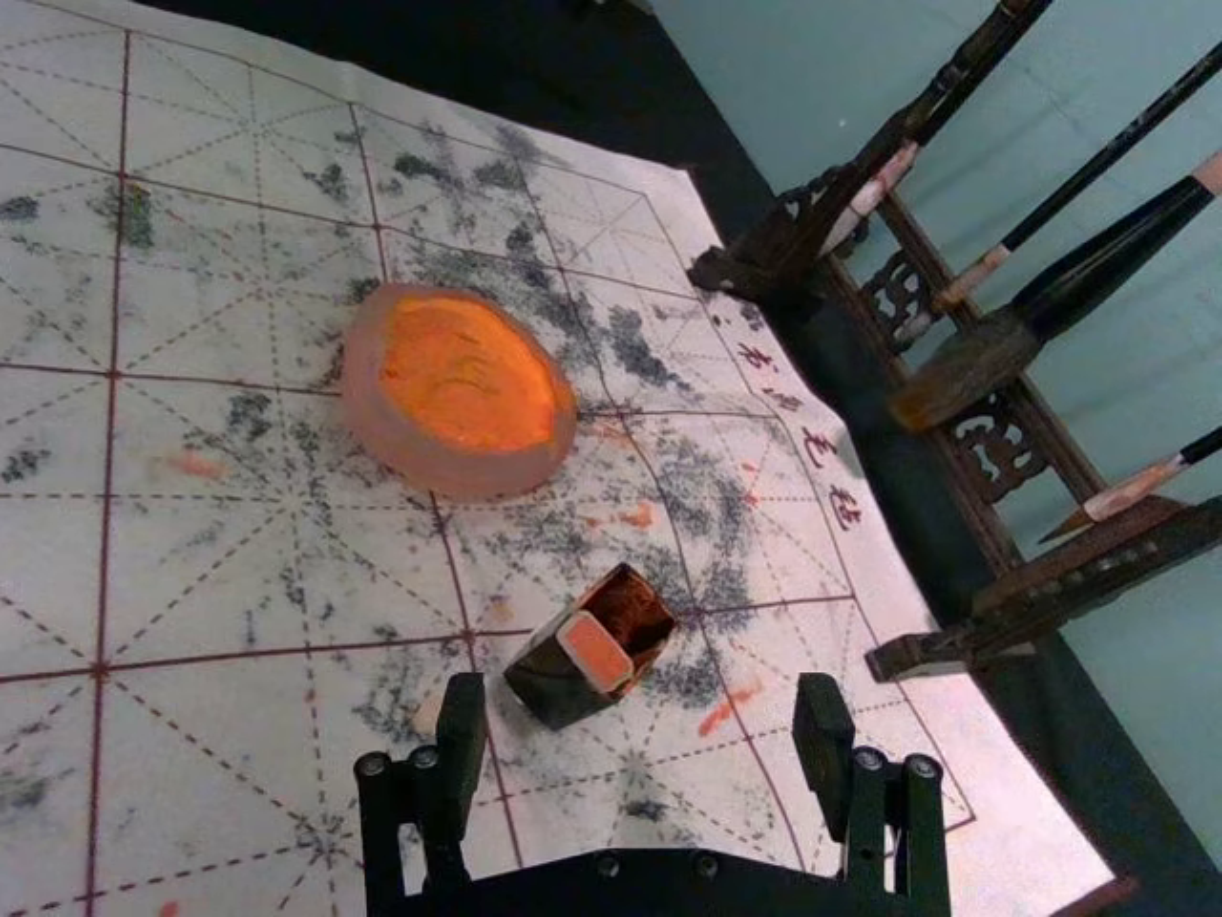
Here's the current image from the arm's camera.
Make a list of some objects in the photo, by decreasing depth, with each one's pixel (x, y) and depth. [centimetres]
- calligraphy brush: [967, 69]; 37.1 cm
- calligraphy brush: [991, 352]; 31.9 cm
- calligraphy brush: [1119, 497]; 28.6 cm
- orange ink paste dish: [443, 388]; 28.3 cm

